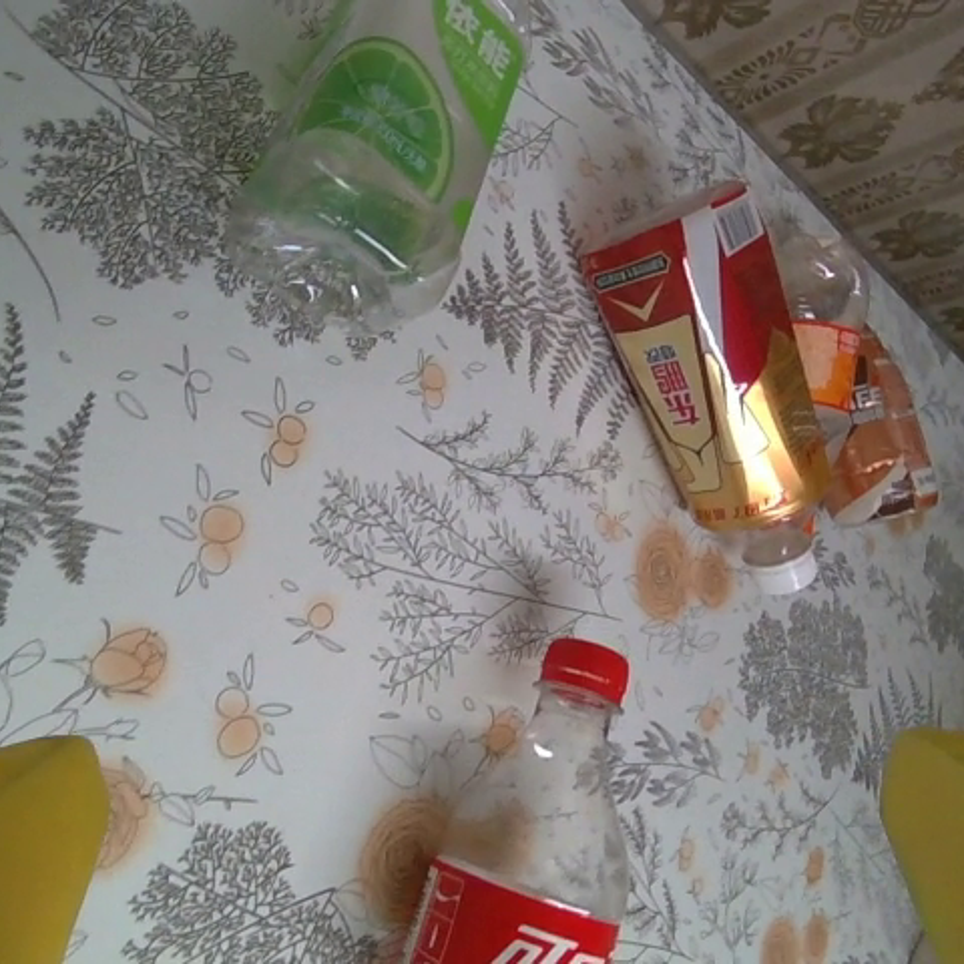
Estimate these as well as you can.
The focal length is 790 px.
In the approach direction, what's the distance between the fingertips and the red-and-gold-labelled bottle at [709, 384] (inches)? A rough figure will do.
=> 9 inches
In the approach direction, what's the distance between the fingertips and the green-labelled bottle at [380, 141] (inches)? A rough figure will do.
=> 6 inches
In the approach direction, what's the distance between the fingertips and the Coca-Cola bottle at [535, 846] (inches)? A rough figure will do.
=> 4 inches
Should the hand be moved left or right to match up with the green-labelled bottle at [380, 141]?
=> Left
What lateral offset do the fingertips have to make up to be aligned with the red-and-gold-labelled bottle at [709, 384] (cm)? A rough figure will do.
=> Right: 9 centimeters
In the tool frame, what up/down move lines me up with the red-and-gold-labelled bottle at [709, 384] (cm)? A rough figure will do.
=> Down: 3 centimeters
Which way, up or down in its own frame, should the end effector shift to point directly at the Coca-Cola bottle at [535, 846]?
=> Down
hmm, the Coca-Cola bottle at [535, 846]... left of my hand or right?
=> Right
